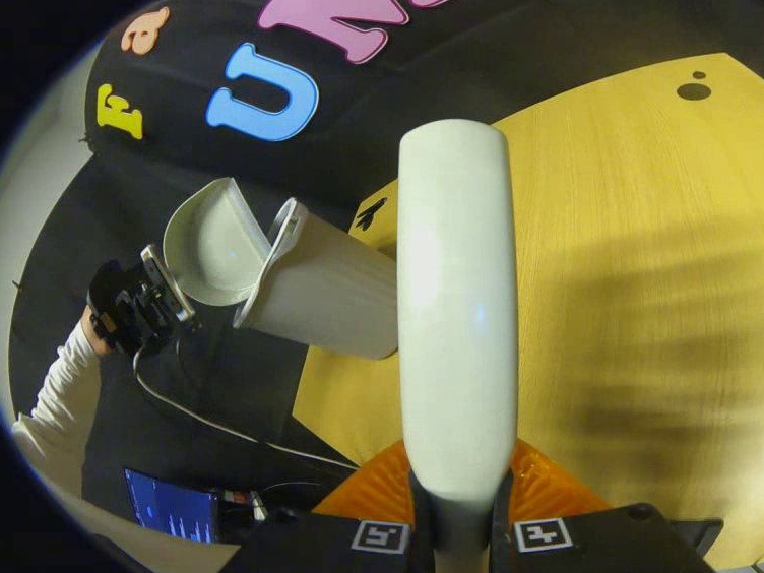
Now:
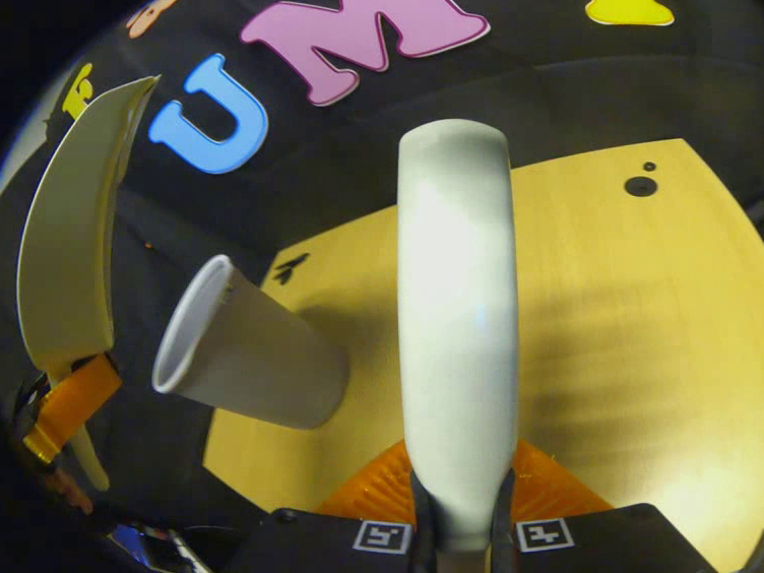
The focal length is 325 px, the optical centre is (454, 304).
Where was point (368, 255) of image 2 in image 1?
hidden
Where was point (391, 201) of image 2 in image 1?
hidden
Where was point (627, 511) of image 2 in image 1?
on the gripper
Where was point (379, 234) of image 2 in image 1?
hidden
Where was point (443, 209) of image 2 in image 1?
moved
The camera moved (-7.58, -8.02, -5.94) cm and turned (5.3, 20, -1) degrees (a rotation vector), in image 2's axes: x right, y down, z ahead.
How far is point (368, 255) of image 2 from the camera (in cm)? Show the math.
Same point in image 1: hidden, so can't triangulate
Depth by eye ≈ 63.3 cm
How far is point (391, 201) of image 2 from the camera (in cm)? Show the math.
Same point in image 1: hidden, so can't triangulate
Depth by eye ≈ 70.4 cm
